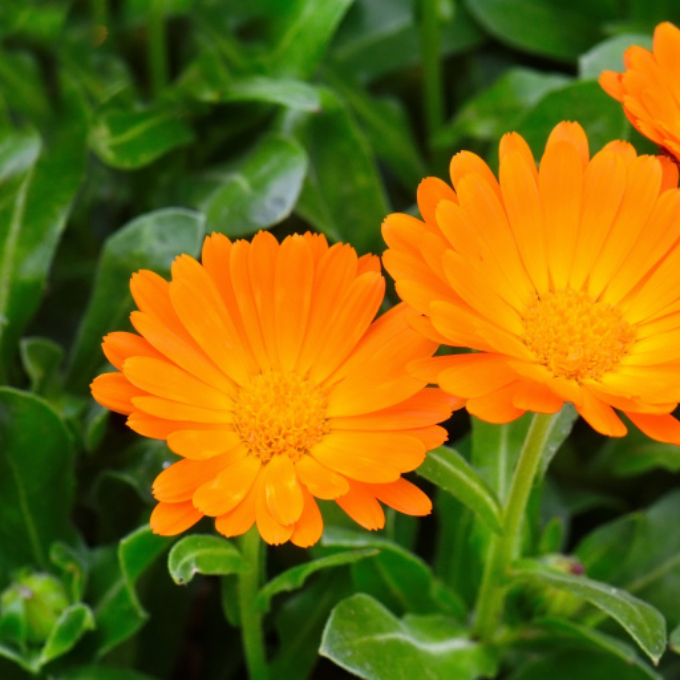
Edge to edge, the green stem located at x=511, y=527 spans 0.3 cm.
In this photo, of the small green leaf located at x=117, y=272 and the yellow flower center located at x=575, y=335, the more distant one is the small green leaf.
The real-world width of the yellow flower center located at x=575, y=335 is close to 1.6 cm.
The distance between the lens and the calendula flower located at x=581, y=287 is 28.2 cm.
